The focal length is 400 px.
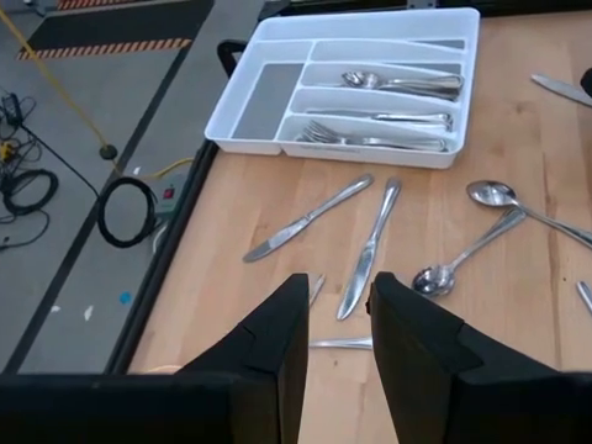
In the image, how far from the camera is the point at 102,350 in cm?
149.7

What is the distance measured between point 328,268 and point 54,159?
2195 millimetres

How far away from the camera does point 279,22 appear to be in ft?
2.416

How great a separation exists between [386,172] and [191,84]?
6.512 ft

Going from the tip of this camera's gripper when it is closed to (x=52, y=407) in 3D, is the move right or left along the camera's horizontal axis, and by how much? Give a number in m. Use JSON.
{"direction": "left", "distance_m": 0.035}

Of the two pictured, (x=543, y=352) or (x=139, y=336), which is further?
(x=139, y=336)

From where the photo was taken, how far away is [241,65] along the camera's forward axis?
2.326 feet

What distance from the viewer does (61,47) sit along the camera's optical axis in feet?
9.464

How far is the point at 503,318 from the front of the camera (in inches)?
16.84

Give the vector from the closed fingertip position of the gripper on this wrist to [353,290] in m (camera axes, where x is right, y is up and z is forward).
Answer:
(0.058, -0.063, 0.378)

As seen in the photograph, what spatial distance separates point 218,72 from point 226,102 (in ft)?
5.741

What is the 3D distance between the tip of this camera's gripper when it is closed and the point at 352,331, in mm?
374

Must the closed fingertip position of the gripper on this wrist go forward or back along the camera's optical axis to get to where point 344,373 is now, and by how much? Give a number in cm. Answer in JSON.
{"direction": "forward", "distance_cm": 33.3}

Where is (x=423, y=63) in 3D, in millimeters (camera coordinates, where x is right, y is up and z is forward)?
(209, 259, 647)

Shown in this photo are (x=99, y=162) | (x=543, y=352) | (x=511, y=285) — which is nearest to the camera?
(x=543, y=352)

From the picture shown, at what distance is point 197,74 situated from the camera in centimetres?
231.4

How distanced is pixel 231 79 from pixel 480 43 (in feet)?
1.380

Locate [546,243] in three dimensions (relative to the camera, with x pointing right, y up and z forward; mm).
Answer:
(294, -25, 457)

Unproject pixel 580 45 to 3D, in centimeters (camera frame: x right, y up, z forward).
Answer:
(43.4, 27.0, 59.6)

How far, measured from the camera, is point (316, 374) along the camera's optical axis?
449mm

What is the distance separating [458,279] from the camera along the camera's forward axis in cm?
46.3

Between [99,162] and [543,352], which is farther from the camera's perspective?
[99,162]

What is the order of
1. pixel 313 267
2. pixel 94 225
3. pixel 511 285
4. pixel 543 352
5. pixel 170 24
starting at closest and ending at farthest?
1. pixel 543 352
2. pixel 511 285
3. pixel 313 267
4. pixel 94 225
5. pixel 170 24

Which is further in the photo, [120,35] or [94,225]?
[120,35]

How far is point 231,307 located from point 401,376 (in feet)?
1.502

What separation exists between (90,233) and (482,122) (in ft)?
5.766

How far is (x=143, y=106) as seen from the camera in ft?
7.455
